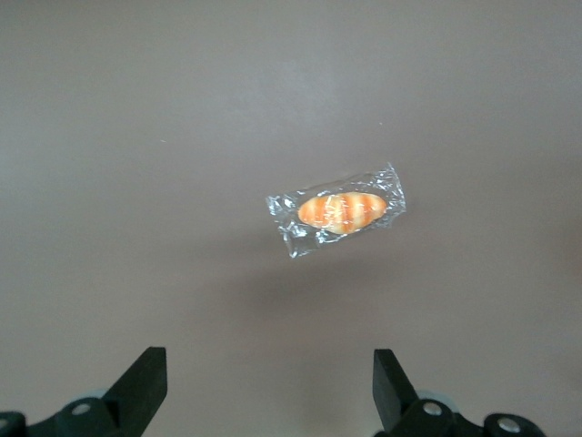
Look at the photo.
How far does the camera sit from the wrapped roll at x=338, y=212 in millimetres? 532
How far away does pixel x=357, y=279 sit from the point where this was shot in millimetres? 577
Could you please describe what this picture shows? A small orange and cream striped, bread-like item in clear plastic wrapping lies on a plain greyish surface, with two black gripper fingers at the bottom edge of the view.
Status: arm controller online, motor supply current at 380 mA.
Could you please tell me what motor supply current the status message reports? The reported motor supply current is 380 mA.
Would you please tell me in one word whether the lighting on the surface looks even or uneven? Uneven
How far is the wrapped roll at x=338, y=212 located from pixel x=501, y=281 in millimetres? 301
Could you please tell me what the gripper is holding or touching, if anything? The gripper isn't holding anything.
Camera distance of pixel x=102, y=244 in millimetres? 568
